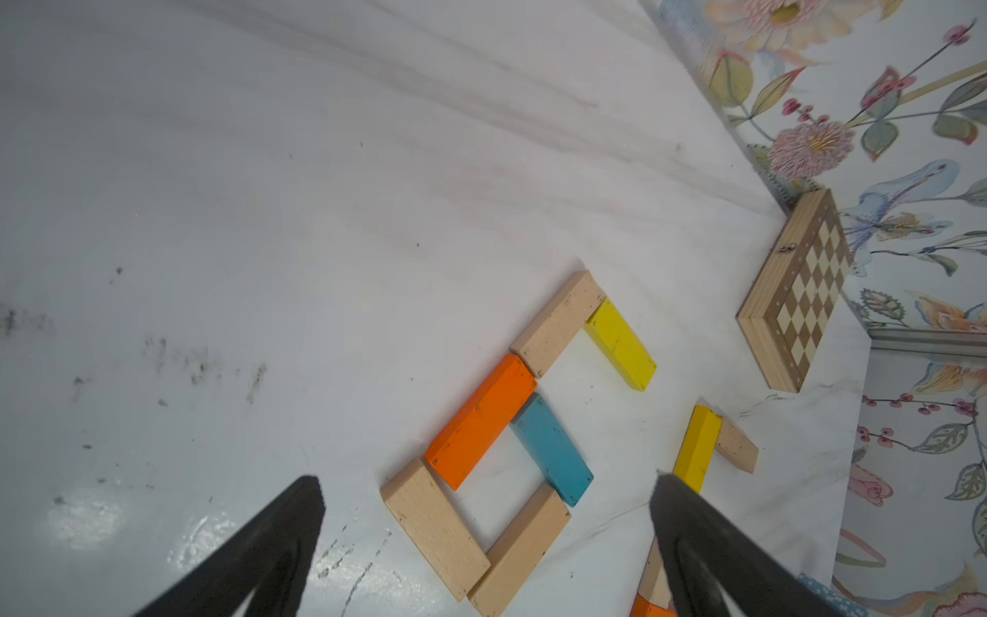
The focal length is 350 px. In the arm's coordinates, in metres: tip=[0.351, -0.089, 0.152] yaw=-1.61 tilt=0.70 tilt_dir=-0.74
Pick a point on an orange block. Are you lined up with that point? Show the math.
Orange block: pixel (491, 407)
Where the gripper would land if lowered vertically: (383, 397)
Error right in the picture ≈ 0.068 m
Error up in the picture ≈ -0.011 m
Picture right, in the arm's axes = (cos(yaw), sin(yaw)) = (cos(-1.61), sin(-1.61)) = (-0.039, -0.999)
Picture up, in the arm's axes = (-sin(yaw), cos(yaw)) = (0.999, -0.039)
Move = error right * picture right + error up * picture up = 0.068 * (-0.039, -0.999) + (-0.011) * (0.999, -0.039) = (-0.014, -0.068) m
Goal = tip + move = (0.351, -0.089) + (-0.014, -0.068) = (0.337, -0.157) m
Length of the move = sqrt((-0.014)^2 + (-0.068)^2) = 0.069 m
Lined up (within 0.02 m)? 0.069 >= 0.02, so no
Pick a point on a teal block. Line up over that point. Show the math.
Teal block: pixel (540, 431)
Where the gripper would land if lowered vertically: (383, 397)
Error right in the picture ≈ 0.109 m
Error up in the picture ≈ -0.033 m
Picture right, in the arm's axes = (cos(yaw), sin(yaw)) = (cos(-1.61), sin(-1.61)) = (-0.039, -0.999)
Picture up, in the arm's axes = (-sin(yaw), cos(yaw)) = (0.999, -0.039)
Move = error right * picture right + error up * picture up = 0.109 * (-0.039, -0.999) + (-0.033) * (0.999, -0.039) = (-0.037, -0.108) m
Goal = tip + move = (0.351, -0.089) + (-0.037, -0.108) = (0.314, -0.197) m
Length of the move = sqrt((-0.037)^2 + (-0.108)^2) = 0.114 m
Lined up to begin with (within 0.02 m)? 0.114 >= 0.02, so no
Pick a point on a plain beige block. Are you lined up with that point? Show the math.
Plain beige block: pixel (416, 502)
Where the gripper would land if lowered vertically: (383, 397)
Error right in the picture ≈ 0.017 m
Error up in the picture ≈ -0.058 m
Picture right, in the arm's axes = (cos(yaw), sin(yaw)) = (cos(-1.61), sin(-1.61)) = (-0.039, -0.999)
Picture up, in the arm's axes = (-sin(yaw), cos(yaw)) = (0.999, -0.039)
Move = error right * picture right + error up * picture up = 0.017 * (-0.039, -0.999) + (-0.058) * (0.999, -0.039) = (-0.059, -0.015) m
Goal = tip + move = (0.351, -0.089) + (-0.059, -0.015) = (0.292, -0.104) m
Length of the move = sqrt((-0.059)^2 + (-0.015)^2) = 0.061 m
Lined up (within 0.02 m)? 0.061 >= 0.02, so no
